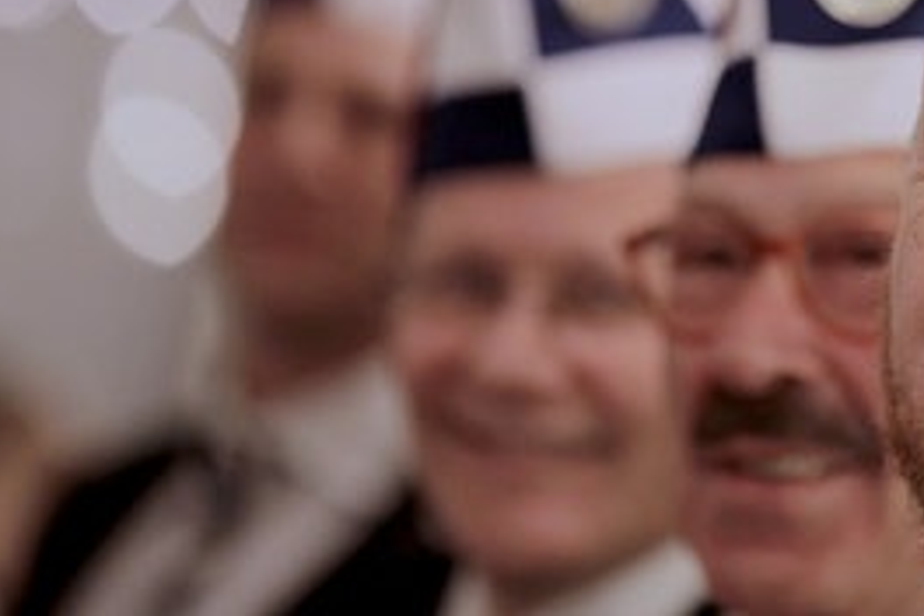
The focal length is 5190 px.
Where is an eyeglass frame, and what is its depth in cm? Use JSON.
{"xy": [750, 274], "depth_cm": 252.5}
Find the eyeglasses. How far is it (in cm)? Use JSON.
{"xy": [740, 257], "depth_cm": 253.3}
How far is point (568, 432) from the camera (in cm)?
283.9
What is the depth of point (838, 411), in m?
2.47
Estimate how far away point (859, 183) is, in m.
2.46
